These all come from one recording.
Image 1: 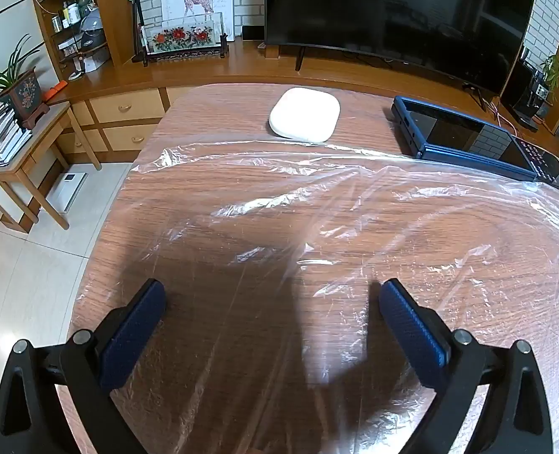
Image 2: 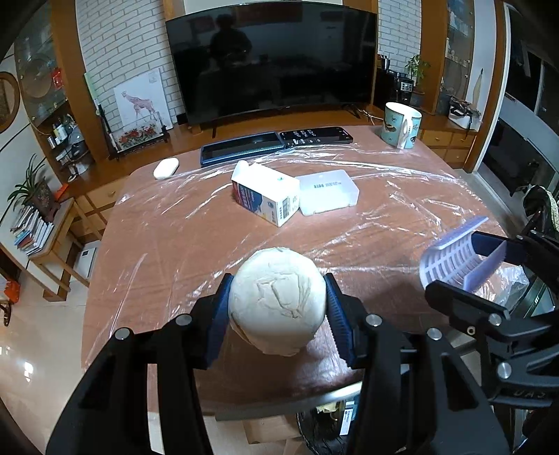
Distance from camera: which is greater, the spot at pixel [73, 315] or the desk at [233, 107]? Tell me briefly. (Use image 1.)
Looks like the desk at [233, 107].
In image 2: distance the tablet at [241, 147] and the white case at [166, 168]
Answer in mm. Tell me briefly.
Looks like 151 mm.
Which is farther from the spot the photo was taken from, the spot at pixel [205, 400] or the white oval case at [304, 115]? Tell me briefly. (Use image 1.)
the white oval case at [304, 115]
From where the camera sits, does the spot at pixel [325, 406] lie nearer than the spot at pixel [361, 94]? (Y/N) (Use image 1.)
Y
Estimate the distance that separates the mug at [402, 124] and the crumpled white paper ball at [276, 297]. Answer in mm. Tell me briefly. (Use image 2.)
approx 425 mm
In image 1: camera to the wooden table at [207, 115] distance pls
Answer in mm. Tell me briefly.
185 mm from the camera.
